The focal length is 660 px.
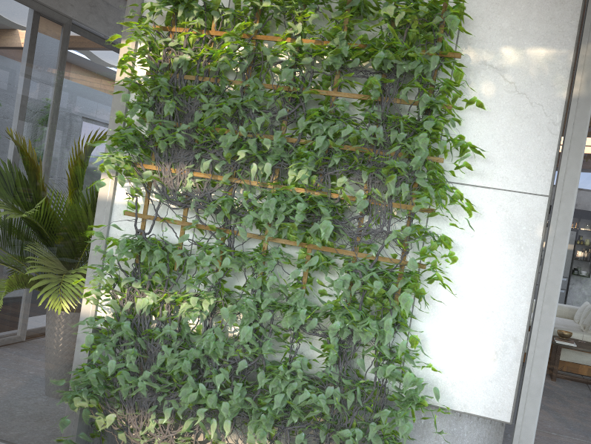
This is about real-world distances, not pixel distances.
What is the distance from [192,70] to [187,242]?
2.59ft

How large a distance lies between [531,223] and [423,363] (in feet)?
2.42

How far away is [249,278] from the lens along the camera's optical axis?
282 centimetres

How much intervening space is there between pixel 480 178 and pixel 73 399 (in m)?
2.04

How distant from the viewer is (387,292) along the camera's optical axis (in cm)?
264

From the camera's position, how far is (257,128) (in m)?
2.88

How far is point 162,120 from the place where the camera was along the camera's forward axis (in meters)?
2.92

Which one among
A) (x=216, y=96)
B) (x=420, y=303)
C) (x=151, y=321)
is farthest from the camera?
(x=151, y=321)

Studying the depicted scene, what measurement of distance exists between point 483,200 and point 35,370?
7.71 feet

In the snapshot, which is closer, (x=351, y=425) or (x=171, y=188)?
(x=351, y=425)

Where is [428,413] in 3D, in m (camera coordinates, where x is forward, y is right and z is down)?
(2.70, 0.55, 0.79)

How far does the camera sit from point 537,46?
2.65 m

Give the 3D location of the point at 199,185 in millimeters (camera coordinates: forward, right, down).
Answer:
(2978, -433, -162)

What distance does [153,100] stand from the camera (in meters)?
3.01

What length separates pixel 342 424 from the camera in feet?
8.91

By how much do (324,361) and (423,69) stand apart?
51.7 inches

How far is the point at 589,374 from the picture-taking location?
8.48ft

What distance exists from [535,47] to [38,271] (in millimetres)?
2576

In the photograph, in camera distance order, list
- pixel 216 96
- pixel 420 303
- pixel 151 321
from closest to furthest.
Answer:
pixel 420 303 → pixel 216 96 → pixel 151 321

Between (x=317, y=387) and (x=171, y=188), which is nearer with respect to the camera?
(x=317, y=387)

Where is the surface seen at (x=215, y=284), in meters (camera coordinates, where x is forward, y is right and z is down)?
(2.87, -0.35, 0.27)

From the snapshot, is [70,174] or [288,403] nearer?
[288,403]

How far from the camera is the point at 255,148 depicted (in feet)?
9.20
